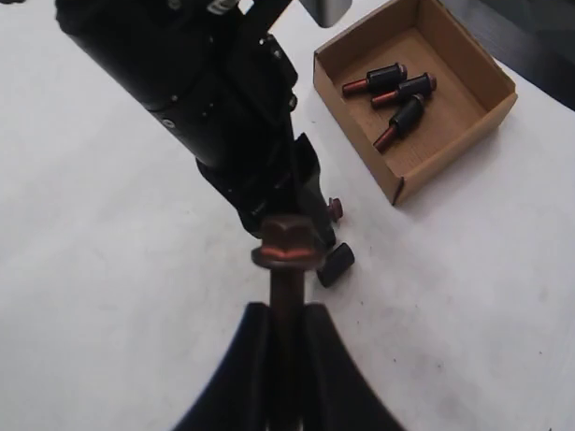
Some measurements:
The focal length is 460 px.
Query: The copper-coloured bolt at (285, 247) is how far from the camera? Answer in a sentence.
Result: The picture puts the copper-coloured bolt at (285, 247) at a depth of 115 millimetres.
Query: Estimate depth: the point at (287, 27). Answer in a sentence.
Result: The depth of the point at (287, 27) is 479 millimetres.
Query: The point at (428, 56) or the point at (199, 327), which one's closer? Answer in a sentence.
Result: The nearer to the camera, of the point at (199, 327) and the point at (428, 56), is the point at (199, 327).
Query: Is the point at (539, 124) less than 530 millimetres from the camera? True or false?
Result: true
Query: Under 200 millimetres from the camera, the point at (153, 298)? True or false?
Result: false
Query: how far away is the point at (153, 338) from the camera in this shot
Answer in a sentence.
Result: In camera coordinates, the point at (153, 338) has a depth of 362 millimetres.
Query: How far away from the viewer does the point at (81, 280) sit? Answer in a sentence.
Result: The estimated depth of the point at (81, 280) from the camera is 380 millimetres.
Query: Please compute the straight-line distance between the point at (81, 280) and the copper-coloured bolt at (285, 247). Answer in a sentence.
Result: The point at (81, 280) and the copper-coloured bolt at (285, 247) are 313 millimetres apart.
